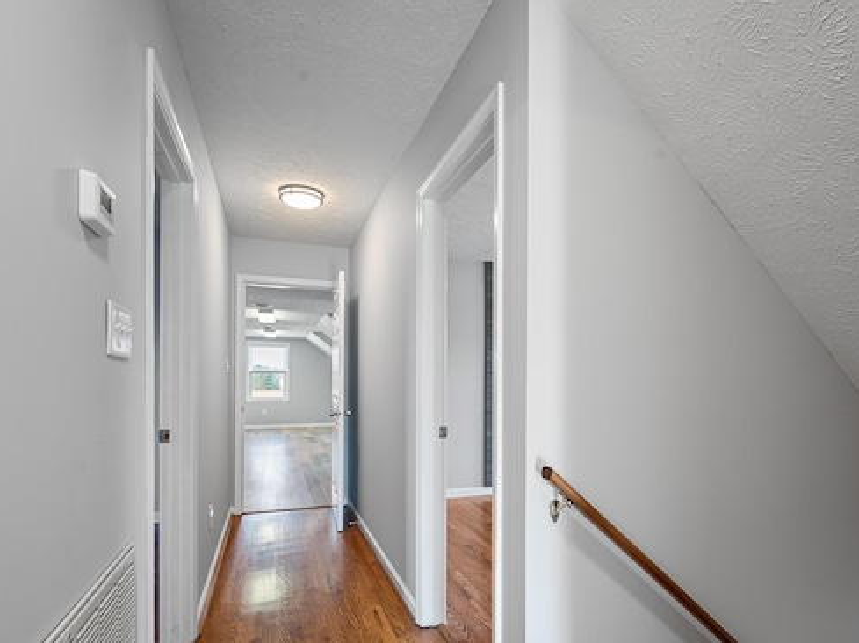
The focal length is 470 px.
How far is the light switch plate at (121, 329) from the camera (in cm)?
112.9
